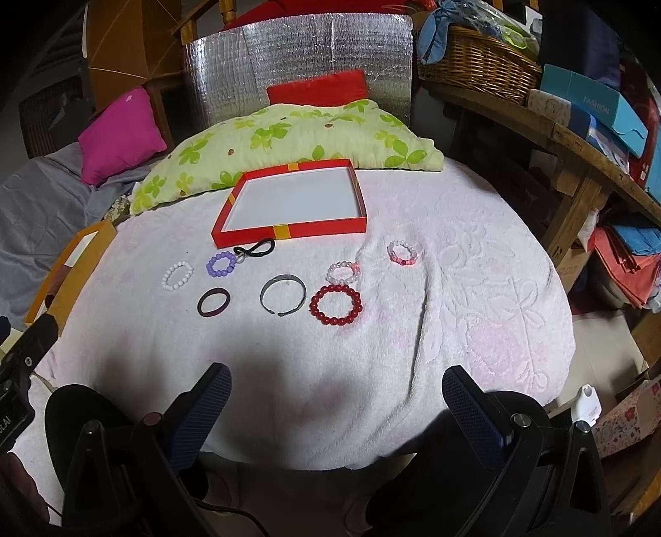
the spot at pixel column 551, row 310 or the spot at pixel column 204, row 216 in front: spot at pixel column 551, row 310
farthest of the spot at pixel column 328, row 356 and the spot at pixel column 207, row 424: spot at pixel column 328, row 356
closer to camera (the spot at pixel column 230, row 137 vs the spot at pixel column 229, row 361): spot at pixel column 229, row 361
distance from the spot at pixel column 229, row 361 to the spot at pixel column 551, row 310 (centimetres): 48.8
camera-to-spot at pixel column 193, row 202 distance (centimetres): 56.0
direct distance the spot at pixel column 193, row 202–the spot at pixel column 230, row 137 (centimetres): 20.0
